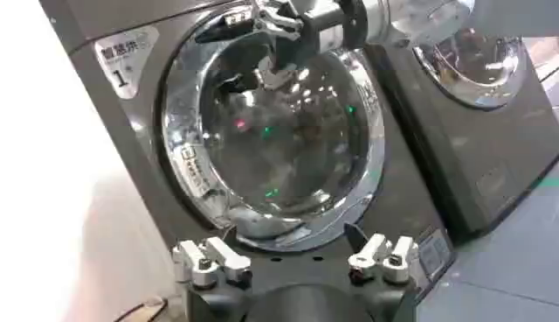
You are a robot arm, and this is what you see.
Operator: How far back from the lens is the dryer door seen at (288,122)? Answer in mm. Reply in plain English.
Robot: That's 710 mm.
Operator: How far apart, point to point, are the dryer door seen at (288,122) and pixel (342,89)? Answer in mm. Reply in plain English.
Robot: Straight line: 171 mm.
Operator: Please identify which of pixel (342,89) and pixel (182,157) is nearest the camera. Reply in plain English.
Robot: Pixel (182,157) sits closer.
Operator: distance camera pixel (301,247)
Answer in mm. Reply in plain English.
Robot: Looks like 620 mm.
Operator: What is the true 3D distance from pixel (301,247) to pixel (501,285)? Answer in mm. Reply in plain English.
Robot: ~539 mm
